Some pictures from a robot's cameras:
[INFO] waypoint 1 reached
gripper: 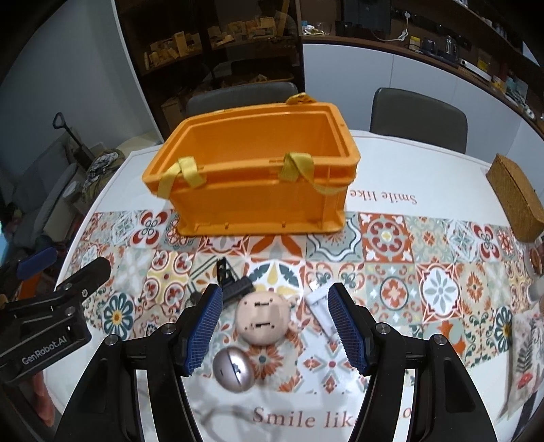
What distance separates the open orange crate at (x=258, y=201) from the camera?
Looking through the camera, the open orange crate at (x=258, y=201) is about 0.289 m away.
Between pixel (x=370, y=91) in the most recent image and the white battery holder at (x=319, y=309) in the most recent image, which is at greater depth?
Of pixel (x=370, y=91) in the most recent image and the white battery holder at (x=319, y=309) in the most recent image, the one farther from the camera is pixel (x=370, y=91) in the most recent image.
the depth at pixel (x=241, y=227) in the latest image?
From the lens, pixel (x=241, y=227) in the latest image is about 0.342 m away.
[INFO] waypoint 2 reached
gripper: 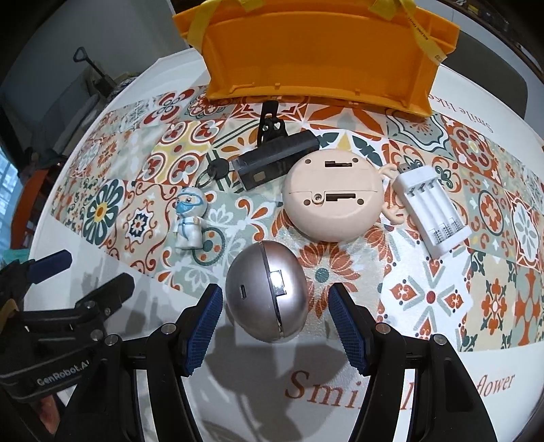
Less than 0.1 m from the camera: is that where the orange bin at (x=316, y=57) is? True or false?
false
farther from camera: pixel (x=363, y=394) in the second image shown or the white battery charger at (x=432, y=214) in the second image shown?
Given pixel (x=363, y=394) in the second image shown and the white battery charger at (x=432, y=214) in the second image shown, the farther one from the lens is the white battery charger at (x=432, y=214) in the second image shown.
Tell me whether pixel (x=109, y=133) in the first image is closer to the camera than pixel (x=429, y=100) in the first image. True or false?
false
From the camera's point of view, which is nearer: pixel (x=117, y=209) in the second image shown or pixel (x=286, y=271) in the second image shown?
The nearer to the camera, of pixel (x=117, y=209) in the second image shown and pixel (x=286, y=271) in the second image shown, is pixel (x=286, y=271) in the second image shown.
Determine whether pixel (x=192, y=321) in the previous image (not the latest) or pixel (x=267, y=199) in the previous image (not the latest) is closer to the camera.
For pixel (x=192, y=321) in the previous image (not the latest) versus pixel (x=267, y=199) in the previous image (not the latest), closer to the camera is pixel (x=192, y=321) in the previous image (not the latest).
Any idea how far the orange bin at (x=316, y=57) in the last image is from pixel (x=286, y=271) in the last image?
In the real scene, the orange bin at (x=316, y=57) in the last image and pixel (x=286, y=271) in the last image are separated by 0.213 m, point to point.
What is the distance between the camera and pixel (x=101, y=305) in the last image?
From where the picture was taken, pixel (x=101, y=305) in the last image is about 0.086 m away.
